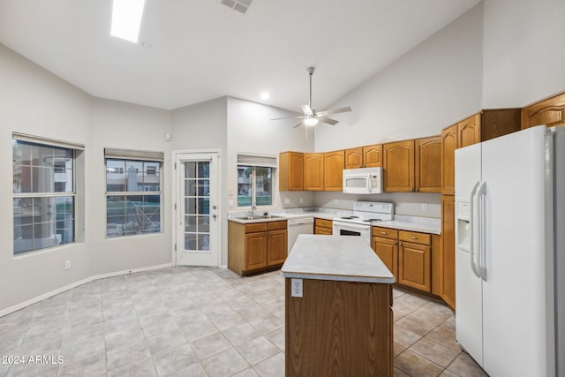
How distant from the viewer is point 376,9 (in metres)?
2.81

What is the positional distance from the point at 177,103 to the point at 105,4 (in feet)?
7.12

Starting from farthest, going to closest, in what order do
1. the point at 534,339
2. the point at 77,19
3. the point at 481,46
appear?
the point at 481,46 > the point at 77,19 > the point at 534,339

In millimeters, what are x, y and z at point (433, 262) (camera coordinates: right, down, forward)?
(1891, 926, 3025)

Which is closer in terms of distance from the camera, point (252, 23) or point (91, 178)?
point (252, 23)

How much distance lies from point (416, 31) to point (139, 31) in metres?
3.51

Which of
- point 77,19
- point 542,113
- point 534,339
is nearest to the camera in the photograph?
point 534,339

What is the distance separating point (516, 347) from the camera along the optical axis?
1483mm

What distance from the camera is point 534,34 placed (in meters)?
2.21

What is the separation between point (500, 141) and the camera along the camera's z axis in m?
1.64

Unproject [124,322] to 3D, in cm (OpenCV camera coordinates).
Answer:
(-171, 146, 263)

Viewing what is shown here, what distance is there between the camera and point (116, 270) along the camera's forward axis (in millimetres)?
4086

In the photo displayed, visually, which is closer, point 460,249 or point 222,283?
point 460,249

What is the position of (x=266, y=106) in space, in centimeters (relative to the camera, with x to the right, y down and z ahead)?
(-33, -164, 483)

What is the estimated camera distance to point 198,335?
2.39 meters

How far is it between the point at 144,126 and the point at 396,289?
194 inches

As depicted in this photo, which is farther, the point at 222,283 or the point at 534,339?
the point at 222,283

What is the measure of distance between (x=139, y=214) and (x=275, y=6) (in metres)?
3.94

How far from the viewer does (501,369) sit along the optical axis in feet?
5.32

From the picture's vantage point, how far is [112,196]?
4117 mm

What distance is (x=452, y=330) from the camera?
8.13 ft

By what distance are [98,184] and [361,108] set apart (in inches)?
189

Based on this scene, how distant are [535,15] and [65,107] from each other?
217 inches
